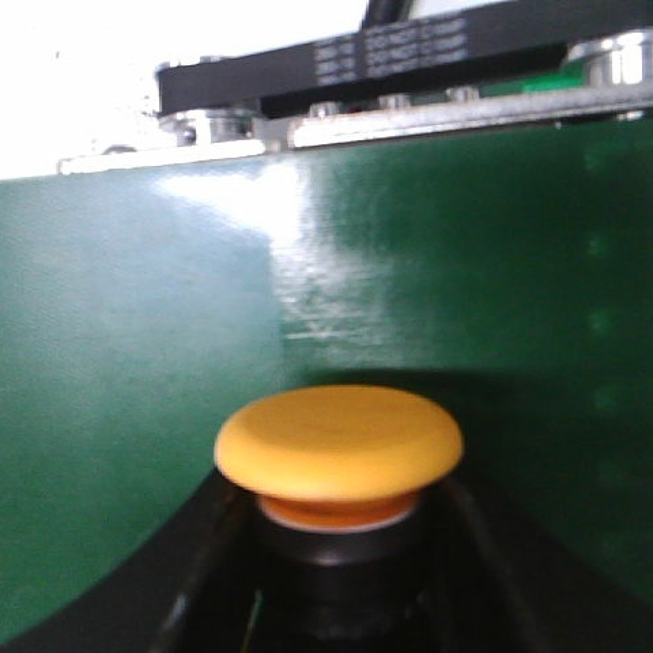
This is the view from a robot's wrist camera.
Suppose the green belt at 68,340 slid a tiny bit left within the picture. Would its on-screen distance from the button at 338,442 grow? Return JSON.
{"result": "yes"}
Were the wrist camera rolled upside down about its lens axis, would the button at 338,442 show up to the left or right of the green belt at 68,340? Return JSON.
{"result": "left"}
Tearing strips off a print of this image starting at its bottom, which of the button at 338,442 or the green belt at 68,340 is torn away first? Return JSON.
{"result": "the button"}
